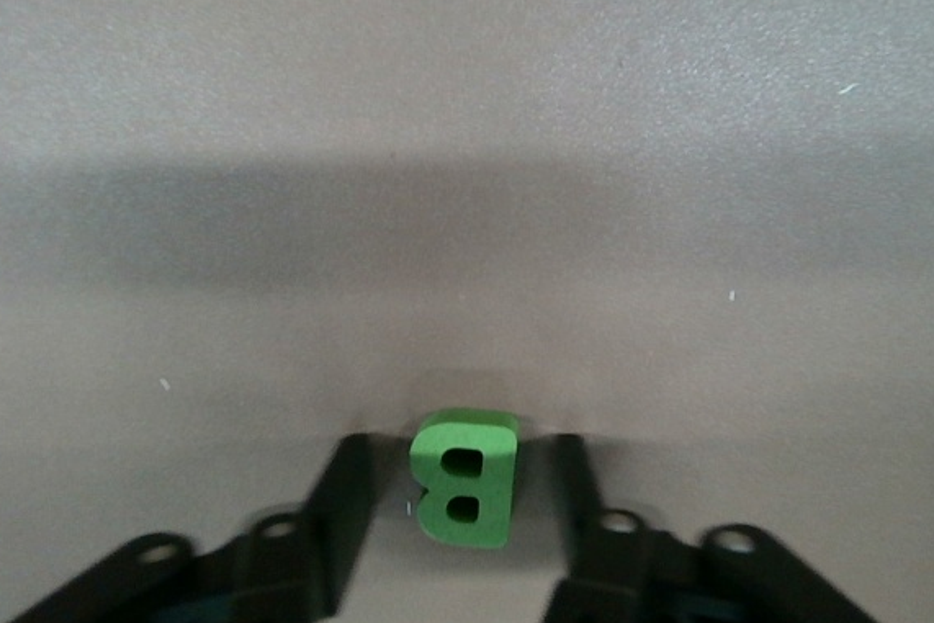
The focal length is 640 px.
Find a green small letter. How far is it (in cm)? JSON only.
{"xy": [463, 448], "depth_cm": 14.9}
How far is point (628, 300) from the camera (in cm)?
14.8
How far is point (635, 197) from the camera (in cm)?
14.5
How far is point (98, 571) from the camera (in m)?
0.102
